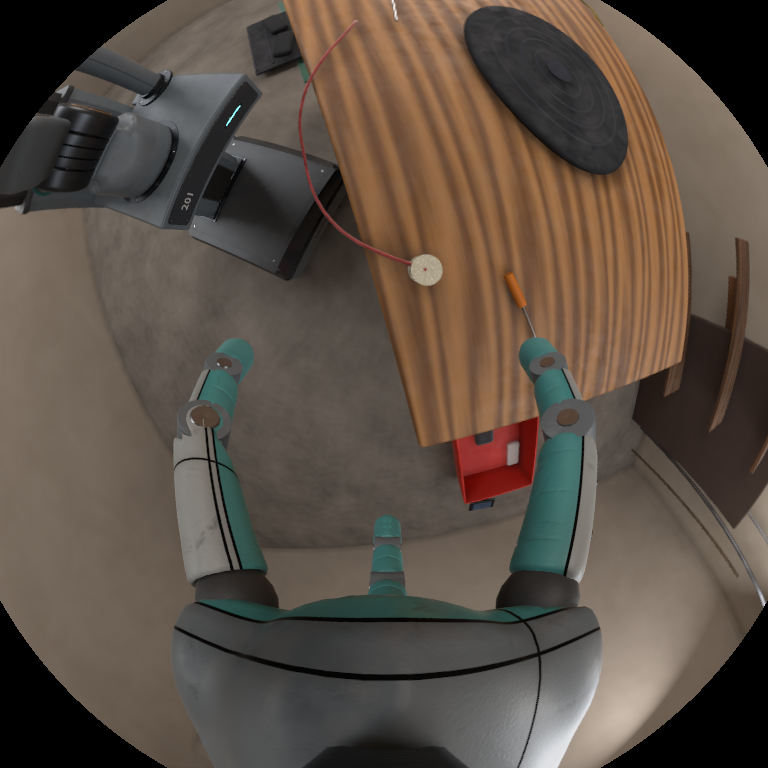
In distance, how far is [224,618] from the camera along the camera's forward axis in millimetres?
25

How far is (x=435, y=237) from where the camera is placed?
0.36 m

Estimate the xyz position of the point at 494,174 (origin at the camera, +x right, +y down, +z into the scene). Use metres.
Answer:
(0.179, -0.339, 0.309)

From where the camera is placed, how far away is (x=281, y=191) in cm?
68.3

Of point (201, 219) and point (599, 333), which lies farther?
point (201, 219)

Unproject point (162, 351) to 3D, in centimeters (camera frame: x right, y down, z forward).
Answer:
(-131.9, -19.4, 118.9)

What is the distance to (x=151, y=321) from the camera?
3.634 feet

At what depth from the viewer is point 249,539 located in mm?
47

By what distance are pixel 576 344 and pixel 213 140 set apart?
76.0cm

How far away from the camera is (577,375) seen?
0.46m

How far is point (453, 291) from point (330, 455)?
127.4cm

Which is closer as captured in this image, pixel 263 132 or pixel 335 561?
pixel 263 132

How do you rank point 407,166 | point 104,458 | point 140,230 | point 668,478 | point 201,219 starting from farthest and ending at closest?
point 668,478 > point 104,458 > point 140,230 > point 201,219 > point 407,166

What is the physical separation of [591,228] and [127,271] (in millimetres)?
2075

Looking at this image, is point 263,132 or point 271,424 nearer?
point 263,132

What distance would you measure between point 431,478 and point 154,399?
6.315ft

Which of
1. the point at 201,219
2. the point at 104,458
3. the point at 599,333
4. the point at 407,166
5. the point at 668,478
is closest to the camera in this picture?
the point at 407,166

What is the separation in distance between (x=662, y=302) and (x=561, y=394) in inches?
28.46

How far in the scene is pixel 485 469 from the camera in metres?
1.50

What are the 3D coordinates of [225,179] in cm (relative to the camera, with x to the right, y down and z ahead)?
(-54.4, -70.2, 60.4)

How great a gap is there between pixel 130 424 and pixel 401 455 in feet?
6.06

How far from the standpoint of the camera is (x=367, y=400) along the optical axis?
130.8 cm

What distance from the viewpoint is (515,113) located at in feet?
0.78
